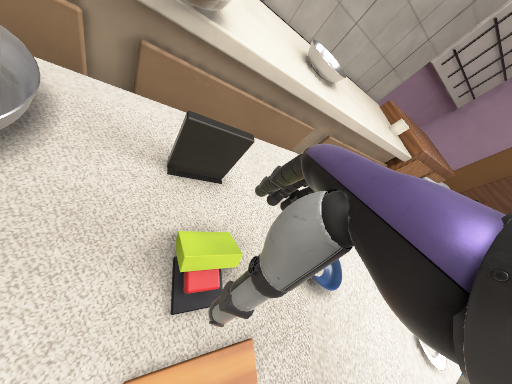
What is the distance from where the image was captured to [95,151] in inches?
15.27

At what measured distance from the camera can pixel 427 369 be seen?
67.8 cm

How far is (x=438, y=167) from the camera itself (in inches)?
64.21

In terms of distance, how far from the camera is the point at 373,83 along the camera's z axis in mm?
1509

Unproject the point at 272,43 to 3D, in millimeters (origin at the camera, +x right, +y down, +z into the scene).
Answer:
(65, -588, 748)

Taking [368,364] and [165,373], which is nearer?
[165,373]

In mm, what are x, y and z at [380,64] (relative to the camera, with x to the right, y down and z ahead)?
(907, -929, 1376)

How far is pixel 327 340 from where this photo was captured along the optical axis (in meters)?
0.496

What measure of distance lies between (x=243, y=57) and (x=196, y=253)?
628 mm

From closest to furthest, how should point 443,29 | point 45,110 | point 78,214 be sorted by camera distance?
point 78,214, point 45,110, point 443,29

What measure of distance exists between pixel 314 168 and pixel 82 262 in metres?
0.382

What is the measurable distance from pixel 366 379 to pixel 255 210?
545mm

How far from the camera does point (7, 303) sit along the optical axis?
9.71 inches

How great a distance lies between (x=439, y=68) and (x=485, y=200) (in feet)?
4.932

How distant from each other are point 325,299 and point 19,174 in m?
0.728

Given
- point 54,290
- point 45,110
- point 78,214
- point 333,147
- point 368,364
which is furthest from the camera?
point 368,364

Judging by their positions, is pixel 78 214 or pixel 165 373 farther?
pixel 78 214

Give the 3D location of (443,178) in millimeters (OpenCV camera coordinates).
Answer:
(1828, -132, 1840)

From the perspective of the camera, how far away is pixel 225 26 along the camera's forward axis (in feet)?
1.852

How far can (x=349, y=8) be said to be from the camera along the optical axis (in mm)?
1055

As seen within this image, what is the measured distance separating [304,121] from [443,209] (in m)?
1.002

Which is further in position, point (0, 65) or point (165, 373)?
point (0, 65)

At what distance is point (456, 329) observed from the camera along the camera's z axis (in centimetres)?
6.6
